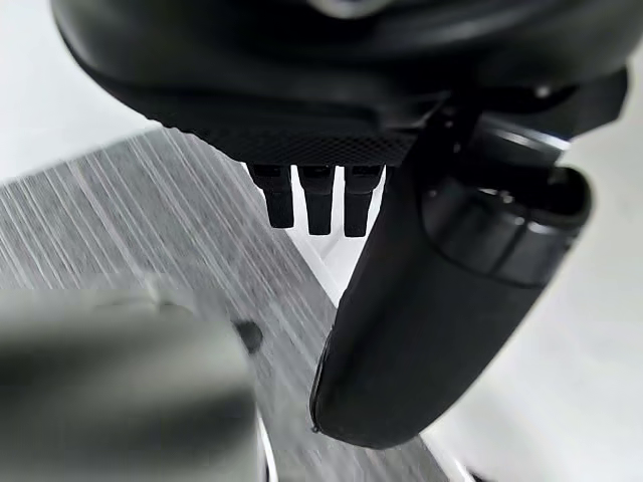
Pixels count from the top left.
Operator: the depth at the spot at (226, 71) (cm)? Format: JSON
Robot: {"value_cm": 4.3}
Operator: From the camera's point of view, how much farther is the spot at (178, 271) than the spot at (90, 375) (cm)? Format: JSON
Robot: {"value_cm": 42.7}
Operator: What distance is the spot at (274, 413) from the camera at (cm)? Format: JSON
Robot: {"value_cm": 53.4}
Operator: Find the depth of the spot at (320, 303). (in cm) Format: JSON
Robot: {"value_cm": 60.5}
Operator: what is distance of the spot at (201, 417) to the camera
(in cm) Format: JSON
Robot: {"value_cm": 14.7}
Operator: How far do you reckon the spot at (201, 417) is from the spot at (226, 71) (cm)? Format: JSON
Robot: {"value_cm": 15.6}
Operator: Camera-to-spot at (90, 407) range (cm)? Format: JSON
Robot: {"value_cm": 12.1}
